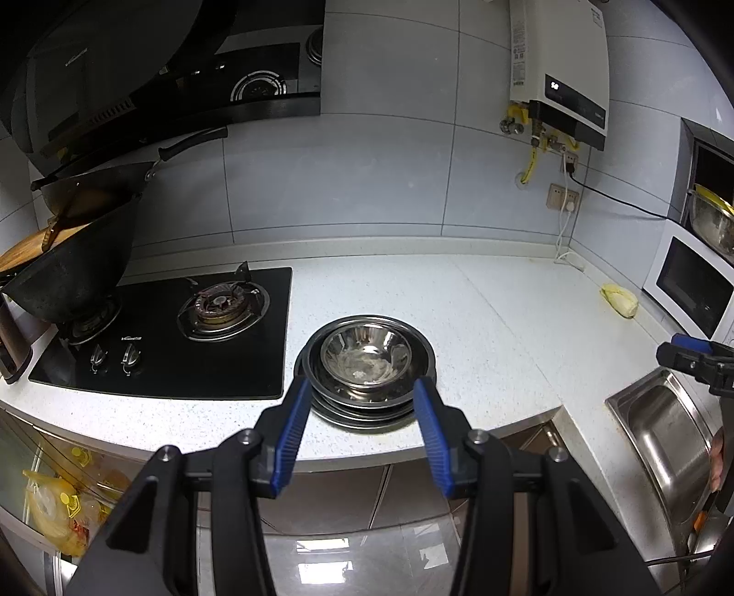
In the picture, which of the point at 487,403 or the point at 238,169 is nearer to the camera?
the point at 487,403

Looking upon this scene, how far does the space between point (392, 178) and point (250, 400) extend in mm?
598

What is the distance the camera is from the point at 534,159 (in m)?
0.617

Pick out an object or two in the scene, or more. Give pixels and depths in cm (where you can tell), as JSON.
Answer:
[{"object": "steel sink", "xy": [665, 440]}, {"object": "microwave", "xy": [693, 284]}, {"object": "steel bowl", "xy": [366, 356], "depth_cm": 42.8}, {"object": "black gas hob", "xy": [175, 339], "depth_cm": 43.7}, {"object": "wok", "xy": [69, 280]}, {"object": "white counter", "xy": [482, 330], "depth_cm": 51.2}]

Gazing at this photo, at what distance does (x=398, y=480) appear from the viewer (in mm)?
421

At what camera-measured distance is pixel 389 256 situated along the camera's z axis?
76.6 cm

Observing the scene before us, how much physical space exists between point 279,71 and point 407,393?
2.090 feet

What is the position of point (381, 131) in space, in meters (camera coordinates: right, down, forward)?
(0.042, -0.426, 0.589)

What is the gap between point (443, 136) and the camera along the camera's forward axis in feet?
2.008

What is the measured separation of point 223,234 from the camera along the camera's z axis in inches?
26.23

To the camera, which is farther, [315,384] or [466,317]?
[466,317]

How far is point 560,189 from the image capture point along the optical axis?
73.2 centimetres

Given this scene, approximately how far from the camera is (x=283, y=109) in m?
0.470

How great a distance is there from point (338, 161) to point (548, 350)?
24.75 inches

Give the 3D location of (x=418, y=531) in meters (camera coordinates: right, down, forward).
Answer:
(0.198, 0.831, 0.789)

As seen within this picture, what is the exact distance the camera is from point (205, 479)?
0.201 feet

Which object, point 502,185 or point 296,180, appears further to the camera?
point 502,185
